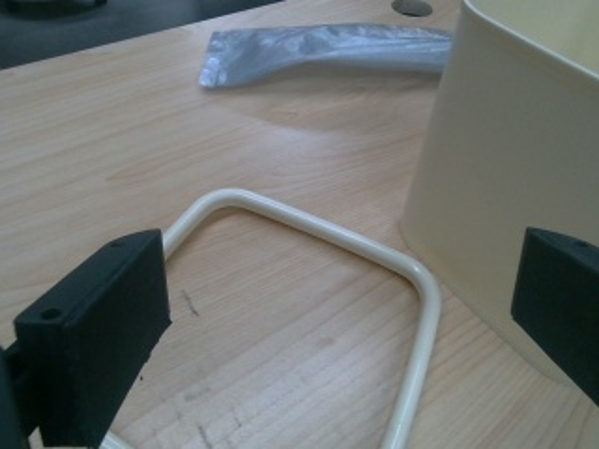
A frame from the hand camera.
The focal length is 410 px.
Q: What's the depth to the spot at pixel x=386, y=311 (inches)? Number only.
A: 9.1
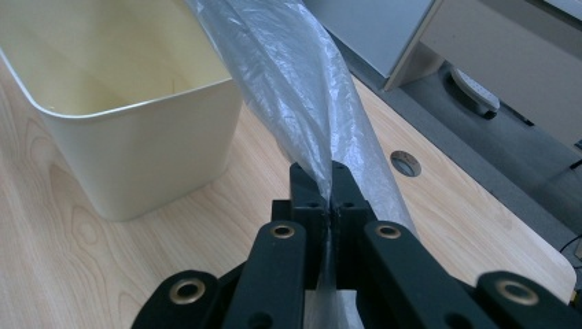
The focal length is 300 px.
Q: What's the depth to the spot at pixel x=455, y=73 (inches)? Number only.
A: 71.6
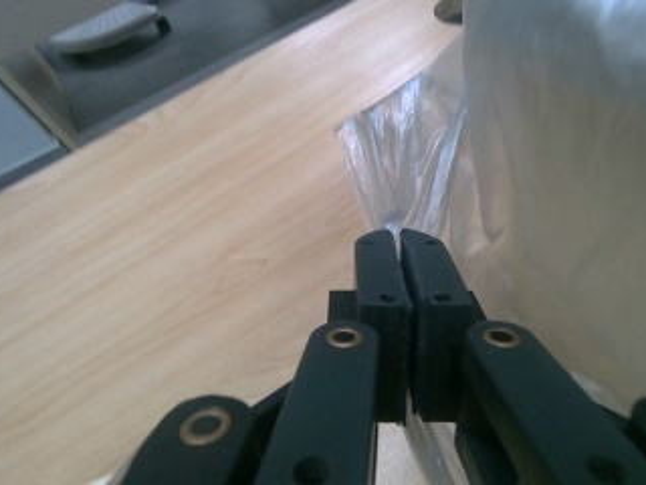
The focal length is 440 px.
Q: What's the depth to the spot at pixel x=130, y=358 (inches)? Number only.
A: 8.7
